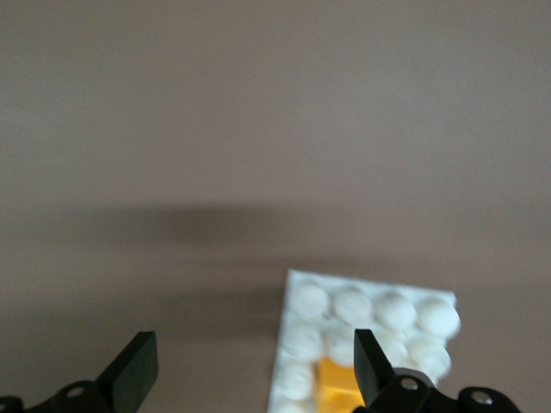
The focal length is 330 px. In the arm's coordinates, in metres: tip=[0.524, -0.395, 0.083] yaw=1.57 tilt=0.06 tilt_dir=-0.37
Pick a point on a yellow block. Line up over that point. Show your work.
Yellow block: at (338, 387)
Where the gripper would land: (267, 273)
Error right in the image ≈ 0.051 m
Error up in the image ≈ -0.073 m
Image right, in the arm's axes = (cos(yaw), sin(yaw)) = (cos(1.57), sin(1.57)) = (0.001, 1.000)
Image up, in the arm's axes = (-sin(yaw), cos(yaw)) = (-1.000, 0.001)
Move = error right × image right + error up × image up = 0.051 × (0.001, 1.000) + (-0.073) × (-1.000, 0.001) = (0.073, 0.051) m
Goal = tip + move = (0.524, -0.395) + (0.073, 0.051) = (0.597, -0.344) m
Length of the move = √(0.073² + 0.051²) = 0.089 m
Lined up before moving (within 0.02 m)? 0.089 ≥ 0.02, so no
